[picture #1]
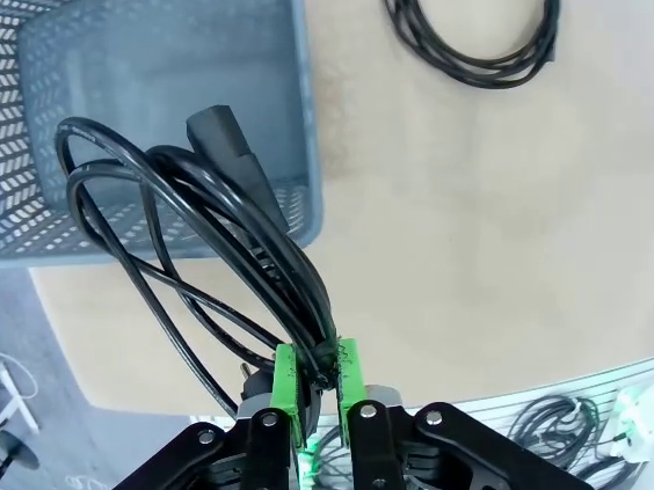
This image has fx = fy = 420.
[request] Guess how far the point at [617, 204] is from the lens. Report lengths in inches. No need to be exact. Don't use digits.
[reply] fourteen inches
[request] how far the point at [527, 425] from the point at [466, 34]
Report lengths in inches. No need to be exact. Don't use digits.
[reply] twenty-seven inches
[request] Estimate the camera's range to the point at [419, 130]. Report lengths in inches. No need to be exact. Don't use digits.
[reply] fourteen inches
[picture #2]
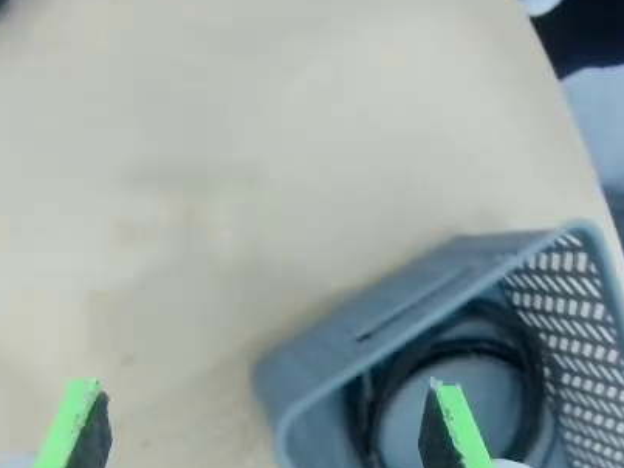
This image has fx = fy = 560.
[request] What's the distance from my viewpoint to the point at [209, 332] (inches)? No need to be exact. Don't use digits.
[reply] fourteen inches
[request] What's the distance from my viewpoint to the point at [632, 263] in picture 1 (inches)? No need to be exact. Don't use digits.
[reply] fifteen inches
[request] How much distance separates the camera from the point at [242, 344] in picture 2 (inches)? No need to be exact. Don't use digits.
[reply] fifteen inches
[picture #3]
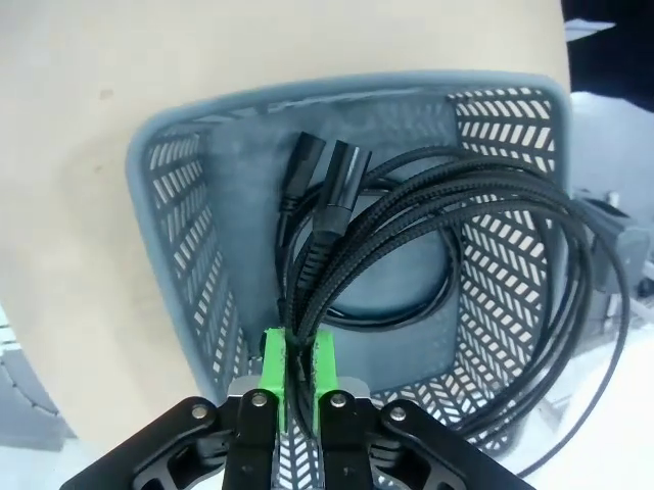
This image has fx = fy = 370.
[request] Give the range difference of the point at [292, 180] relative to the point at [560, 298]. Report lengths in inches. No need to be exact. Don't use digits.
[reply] two inches
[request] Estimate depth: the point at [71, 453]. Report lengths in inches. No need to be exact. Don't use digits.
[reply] fifty-two inches
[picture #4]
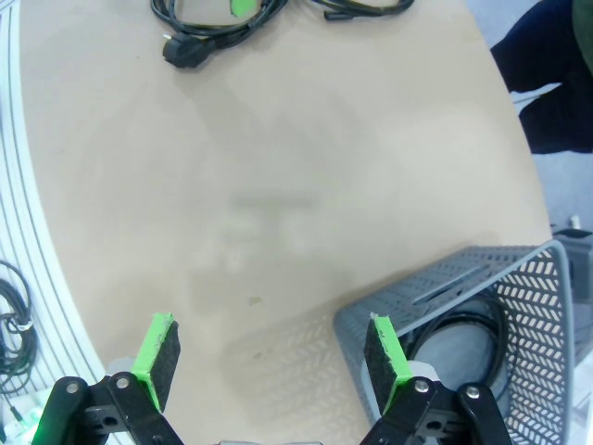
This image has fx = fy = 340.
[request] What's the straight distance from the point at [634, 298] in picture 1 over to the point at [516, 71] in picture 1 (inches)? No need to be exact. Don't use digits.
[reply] twelve inches
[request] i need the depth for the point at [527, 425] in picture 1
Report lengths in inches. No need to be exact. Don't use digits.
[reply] twenty-seven inches
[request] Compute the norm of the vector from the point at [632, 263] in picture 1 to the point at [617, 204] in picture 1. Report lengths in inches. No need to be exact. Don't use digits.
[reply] three inches
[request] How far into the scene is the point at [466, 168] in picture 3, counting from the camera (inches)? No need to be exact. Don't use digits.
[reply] five inches
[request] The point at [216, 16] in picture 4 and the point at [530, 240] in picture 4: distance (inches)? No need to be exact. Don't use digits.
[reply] nineteen inches
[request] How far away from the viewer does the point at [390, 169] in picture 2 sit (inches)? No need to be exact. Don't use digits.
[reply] sixteen inches
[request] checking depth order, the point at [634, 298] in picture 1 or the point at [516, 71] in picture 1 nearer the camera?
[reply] the point at [516, 71] in picture 1
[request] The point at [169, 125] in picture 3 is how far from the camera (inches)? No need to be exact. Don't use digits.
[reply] five inches
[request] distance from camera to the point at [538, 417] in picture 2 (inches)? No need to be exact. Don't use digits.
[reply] seventeen inches
